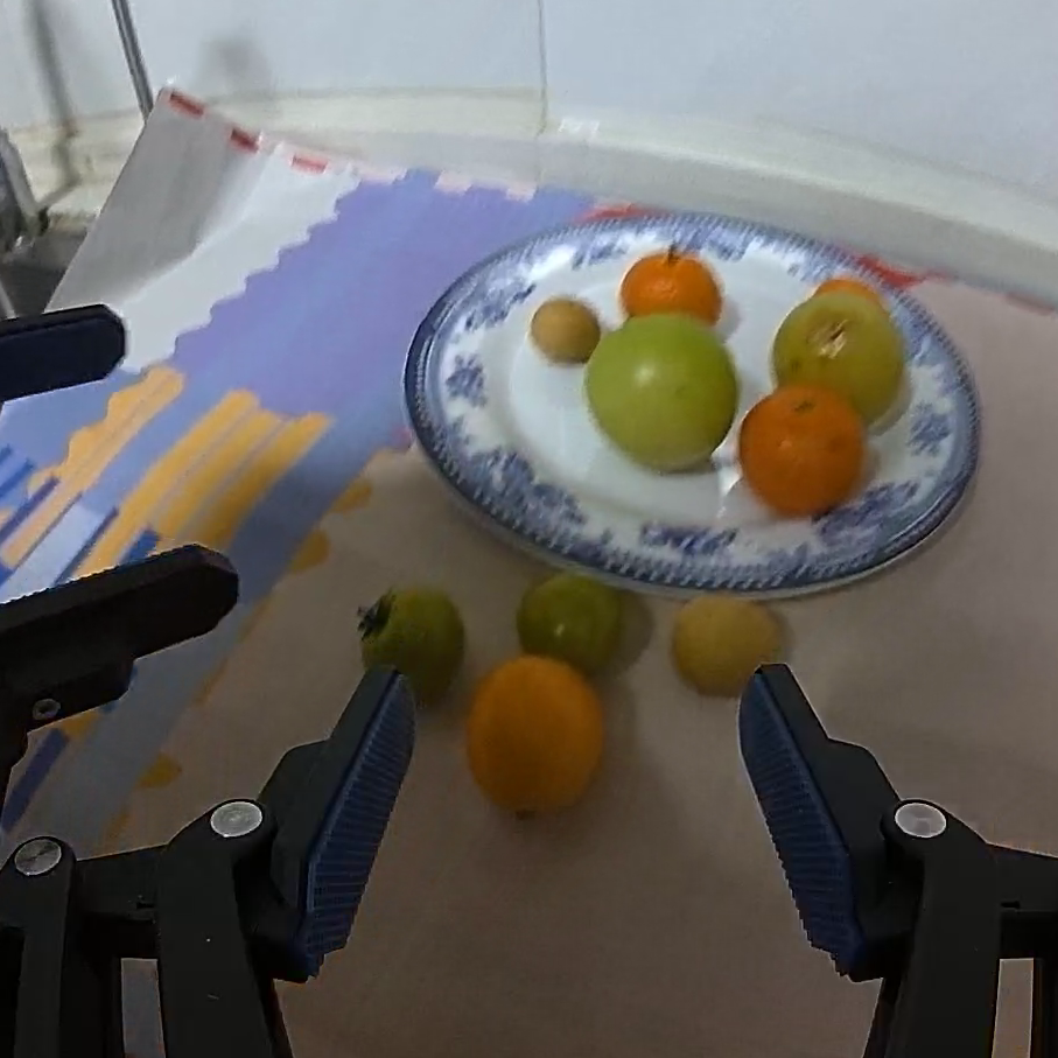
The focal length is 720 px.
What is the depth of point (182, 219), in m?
0.378
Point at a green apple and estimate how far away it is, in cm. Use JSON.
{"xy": [660, 380], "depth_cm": 21.6}
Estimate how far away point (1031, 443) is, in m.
0.249
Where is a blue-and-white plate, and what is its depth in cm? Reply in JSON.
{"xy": [505, 422], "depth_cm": 25.5}
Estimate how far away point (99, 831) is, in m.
0.156
